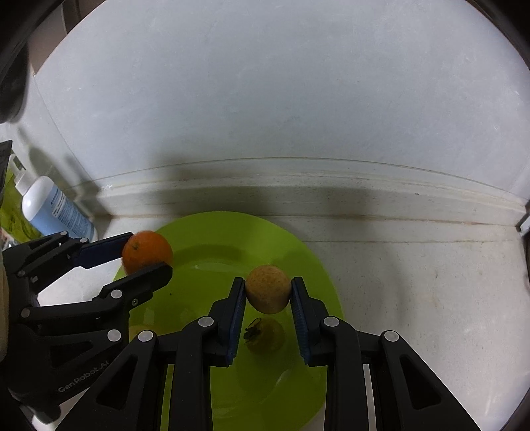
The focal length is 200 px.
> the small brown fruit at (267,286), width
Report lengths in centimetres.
roughly 2.6 cm
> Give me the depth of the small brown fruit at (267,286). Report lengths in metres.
roughly 0.107 m
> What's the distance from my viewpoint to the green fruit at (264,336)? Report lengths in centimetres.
roughly 12.6 cm
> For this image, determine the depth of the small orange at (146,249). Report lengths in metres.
roughly 0.126 m
